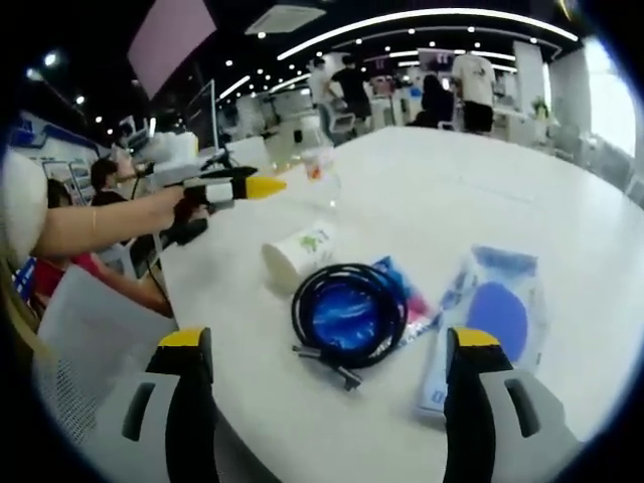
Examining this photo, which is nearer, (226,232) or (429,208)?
(429,208)

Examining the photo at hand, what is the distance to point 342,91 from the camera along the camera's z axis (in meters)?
2.756

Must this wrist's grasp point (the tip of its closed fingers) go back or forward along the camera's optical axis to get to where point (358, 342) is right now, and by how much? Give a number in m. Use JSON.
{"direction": "forward", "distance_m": 0.055}

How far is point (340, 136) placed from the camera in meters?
2.922

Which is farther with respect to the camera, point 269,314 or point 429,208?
point 429,208

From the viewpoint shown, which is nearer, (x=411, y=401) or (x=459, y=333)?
(x=459, y=333)

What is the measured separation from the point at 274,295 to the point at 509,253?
310 millimetres

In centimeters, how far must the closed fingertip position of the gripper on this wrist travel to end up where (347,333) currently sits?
7.2

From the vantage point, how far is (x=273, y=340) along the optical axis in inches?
8.29

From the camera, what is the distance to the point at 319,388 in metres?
0.159

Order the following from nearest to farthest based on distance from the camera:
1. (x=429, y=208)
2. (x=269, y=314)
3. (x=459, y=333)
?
(x=459, y=333), (x=269, y=314), (x=429, y=208)

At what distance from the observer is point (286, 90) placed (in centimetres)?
377.5

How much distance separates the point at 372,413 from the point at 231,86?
17.215 ft

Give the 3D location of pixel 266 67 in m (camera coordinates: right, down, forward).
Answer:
(-1.317, -3.702, 3.418)

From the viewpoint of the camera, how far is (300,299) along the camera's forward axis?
0.651 ft

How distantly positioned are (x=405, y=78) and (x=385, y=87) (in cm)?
74.7

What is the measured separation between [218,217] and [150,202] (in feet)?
0.988

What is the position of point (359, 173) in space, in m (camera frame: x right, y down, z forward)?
(0.085, -0.165, 0.528)

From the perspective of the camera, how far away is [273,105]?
3938 mm

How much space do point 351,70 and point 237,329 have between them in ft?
11.581

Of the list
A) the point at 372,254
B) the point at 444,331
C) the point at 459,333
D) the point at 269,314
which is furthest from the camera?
the point at 372,254

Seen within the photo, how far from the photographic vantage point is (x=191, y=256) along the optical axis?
0.388 m

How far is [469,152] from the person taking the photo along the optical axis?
0.542 m

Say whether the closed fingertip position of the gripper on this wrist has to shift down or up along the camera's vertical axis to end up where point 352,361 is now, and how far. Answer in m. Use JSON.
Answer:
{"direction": "down", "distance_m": 0.048}

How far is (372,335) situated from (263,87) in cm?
508.0

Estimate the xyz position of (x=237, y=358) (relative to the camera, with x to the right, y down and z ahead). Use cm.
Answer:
(-9.9, 13.6, 19.6)

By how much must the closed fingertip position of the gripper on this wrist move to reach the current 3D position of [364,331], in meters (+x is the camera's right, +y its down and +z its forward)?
(0.025, 0.035, 0.061)
